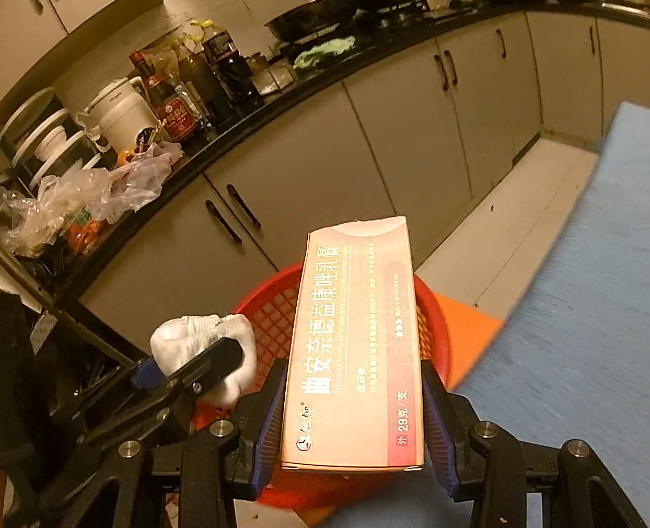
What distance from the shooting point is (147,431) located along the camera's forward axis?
0.100 metres

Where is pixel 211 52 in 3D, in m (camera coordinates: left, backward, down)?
(0.294, -0.644, -0.534)

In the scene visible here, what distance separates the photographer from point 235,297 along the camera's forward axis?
771 millimetres

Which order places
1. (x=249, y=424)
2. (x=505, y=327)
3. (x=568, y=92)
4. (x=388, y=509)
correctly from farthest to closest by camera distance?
(x=568, y=92), (x=505, y=327), (x=388, y=509), (x=249, y=424)

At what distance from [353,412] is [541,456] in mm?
60

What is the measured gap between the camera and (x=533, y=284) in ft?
0.599

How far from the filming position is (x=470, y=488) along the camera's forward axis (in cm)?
5.7

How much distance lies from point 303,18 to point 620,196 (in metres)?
0.925

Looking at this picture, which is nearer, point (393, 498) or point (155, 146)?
point (393, 498)

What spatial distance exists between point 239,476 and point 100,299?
69.4 cm

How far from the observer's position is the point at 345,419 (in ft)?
0.304

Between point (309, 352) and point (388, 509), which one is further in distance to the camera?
point (388, 509)

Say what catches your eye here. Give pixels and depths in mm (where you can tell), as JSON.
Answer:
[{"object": "basket", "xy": [267, 309], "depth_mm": 302}, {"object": "blue-clothed table", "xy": [643, 288]}, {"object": "orange stool", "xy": [461, 330]}, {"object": "long orange medicine box", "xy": [356, 341], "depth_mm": 109}, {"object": "wad", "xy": [189, 335], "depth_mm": 171}]

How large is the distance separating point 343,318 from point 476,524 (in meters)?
0.083

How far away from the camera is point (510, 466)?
5.5 centimetres

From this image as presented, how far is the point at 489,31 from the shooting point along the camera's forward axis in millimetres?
859

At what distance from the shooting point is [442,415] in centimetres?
8.0

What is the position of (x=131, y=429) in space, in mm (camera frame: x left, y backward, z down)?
(85, -106, 69)
